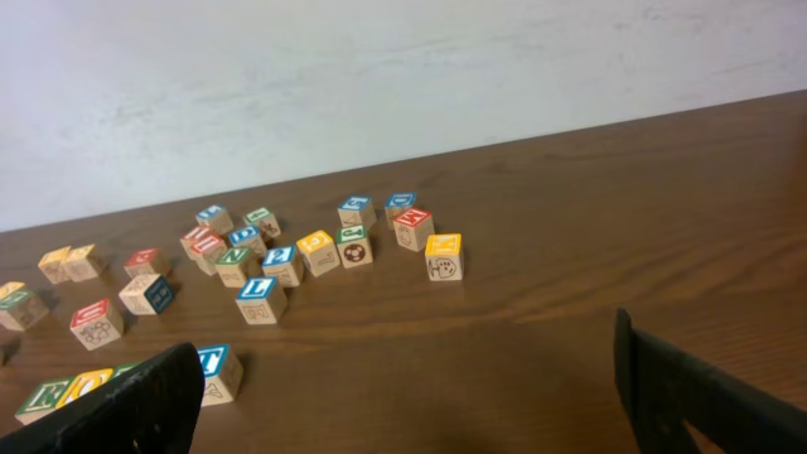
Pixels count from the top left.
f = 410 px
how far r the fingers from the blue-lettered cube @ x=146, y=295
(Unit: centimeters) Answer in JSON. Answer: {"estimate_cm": 38.9}
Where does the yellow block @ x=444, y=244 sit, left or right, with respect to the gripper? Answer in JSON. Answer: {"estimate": "right"}
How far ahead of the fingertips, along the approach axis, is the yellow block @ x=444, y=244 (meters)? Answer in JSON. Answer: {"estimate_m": 0.253}
